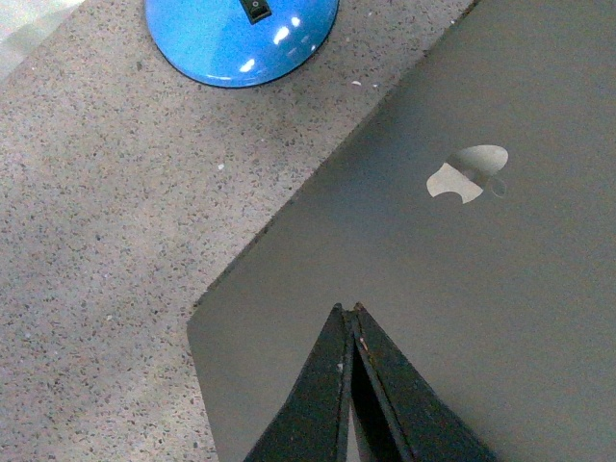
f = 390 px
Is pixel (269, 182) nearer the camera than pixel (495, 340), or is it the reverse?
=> pixel (495, 340)
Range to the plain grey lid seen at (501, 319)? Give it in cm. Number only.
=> 20.6
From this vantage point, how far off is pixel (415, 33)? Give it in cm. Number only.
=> 26.0
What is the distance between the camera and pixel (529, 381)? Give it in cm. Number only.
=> 19.7
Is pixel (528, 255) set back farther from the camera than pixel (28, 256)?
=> No.
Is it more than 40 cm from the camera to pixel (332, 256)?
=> No.
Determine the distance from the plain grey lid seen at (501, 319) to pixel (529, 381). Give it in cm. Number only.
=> 3.4
